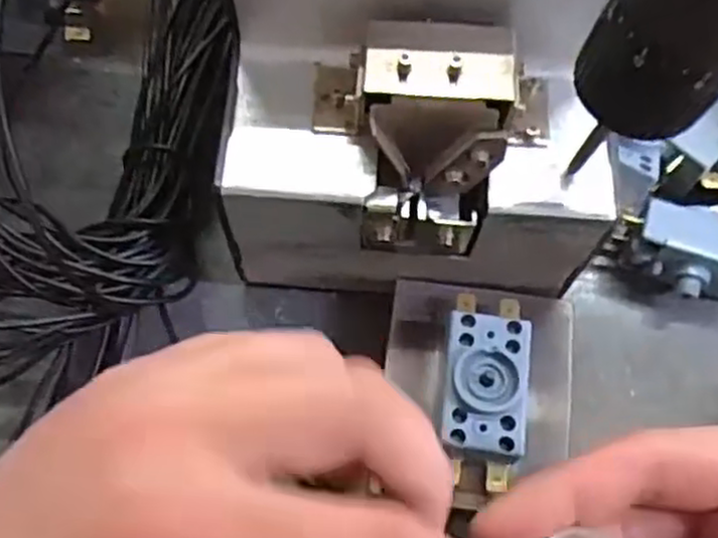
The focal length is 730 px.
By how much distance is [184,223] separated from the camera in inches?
11.20

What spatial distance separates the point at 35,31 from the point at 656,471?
0.300 meters

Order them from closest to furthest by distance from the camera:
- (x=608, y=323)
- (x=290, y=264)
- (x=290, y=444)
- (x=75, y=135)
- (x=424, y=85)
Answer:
(x=290, y=444) < (x=424, y=85) < (x=290, y=264) < (x=608, y=323) < (x=75, y=135)

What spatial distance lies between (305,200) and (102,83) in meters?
0.166

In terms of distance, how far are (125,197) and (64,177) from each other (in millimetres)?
60

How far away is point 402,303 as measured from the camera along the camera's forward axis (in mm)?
278

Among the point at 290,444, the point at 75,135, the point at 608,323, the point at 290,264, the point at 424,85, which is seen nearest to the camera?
the point at 290,444

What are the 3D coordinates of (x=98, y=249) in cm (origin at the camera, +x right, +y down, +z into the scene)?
(-9.7, -0.7, 26.6)

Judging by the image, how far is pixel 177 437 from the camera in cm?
14.2

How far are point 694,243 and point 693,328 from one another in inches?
1.49

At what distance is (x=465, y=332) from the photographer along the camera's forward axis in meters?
0.254

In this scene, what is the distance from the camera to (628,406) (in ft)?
0.947

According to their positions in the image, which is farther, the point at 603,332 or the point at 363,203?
the point at 603,332

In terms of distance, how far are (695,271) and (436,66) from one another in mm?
142

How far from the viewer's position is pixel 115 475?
0.135m

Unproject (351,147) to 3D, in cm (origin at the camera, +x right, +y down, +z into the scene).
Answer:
(-0.3, -4.0, 24.1)

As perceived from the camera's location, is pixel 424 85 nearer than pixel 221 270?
Yes

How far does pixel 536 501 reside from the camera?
17.6 cm

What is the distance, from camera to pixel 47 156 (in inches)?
12.90

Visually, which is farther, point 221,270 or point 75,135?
point 75,135

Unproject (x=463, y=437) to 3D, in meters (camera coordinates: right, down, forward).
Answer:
(0.034, 0.055, 0.241)

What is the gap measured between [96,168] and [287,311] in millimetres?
120

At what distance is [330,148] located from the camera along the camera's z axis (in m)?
0.240
